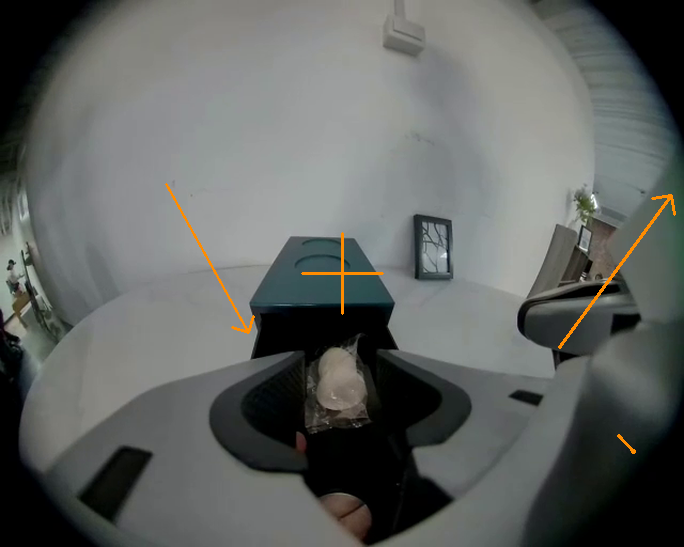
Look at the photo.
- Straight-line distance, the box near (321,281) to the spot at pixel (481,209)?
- about 19.8 in
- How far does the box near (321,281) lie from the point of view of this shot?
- about 7.6 in
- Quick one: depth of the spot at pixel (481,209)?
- about 14.3 in
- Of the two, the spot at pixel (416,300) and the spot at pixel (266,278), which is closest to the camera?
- the spot at pixel (266,278)
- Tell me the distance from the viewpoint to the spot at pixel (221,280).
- about 11.9 in
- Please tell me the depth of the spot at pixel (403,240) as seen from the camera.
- about 15.0 in
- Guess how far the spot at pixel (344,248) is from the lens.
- about 12.0 in
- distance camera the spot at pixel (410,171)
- about 12.2 in
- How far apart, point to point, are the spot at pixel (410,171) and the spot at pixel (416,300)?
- about 11.1 in
